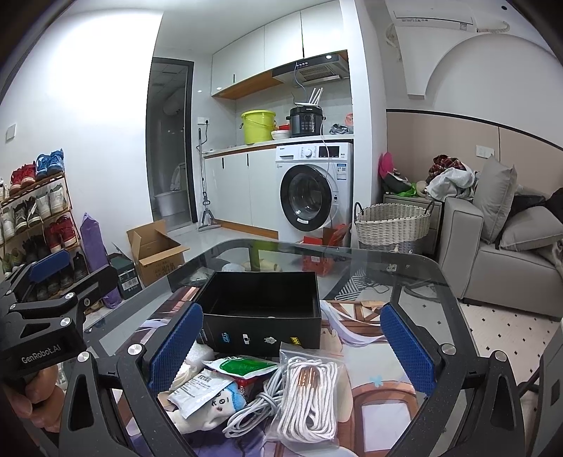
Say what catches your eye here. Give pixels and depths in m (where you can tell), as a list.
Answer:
- grey cable (253, 408)
- glass table (405, 278)
- white-and-blue plush toy (218, 397): 0.163 m
- grey sofa (510, 253)
- green packet (243, 366): 0.207 m
- open black box (262, 316)

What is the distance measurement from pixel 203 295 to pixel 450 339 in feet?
1.381

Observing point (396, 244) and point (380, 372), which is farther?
point (396, 244)

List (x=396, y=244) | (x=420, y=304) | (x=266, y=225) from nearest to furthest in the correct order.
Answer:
(x=420, y=304), (x=396, y=244), (x=266, y=225)

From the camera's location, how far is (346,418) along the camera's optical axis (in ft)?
0.558

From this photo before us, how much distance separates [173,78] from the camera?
1666 millimetres

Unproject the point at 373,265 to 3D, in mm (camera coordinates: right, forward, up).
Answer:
(226, 568, -62)

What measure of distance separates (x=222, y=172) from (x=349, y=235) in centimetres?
150.6

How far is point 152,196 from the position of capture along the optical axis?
6.500 feet

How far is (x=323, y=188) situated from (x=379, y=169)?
445 mm

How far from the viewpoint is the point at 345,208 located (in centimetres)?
142.4

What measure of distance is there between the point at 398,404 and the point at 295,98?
245.4cm

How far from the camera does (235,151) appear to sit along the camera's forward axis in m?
1.964

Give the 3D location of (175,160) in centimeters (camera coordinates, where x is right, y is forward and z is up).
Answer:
(-133.2, 207.3, 94.4)

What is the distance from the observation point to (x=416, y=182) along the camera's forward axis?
59.49 inches

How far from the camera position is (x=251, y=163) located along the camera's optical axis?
1869 millimetres

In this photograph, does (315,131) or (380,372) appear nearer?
(380,372)

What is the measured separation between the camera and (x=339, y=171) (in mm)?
1341
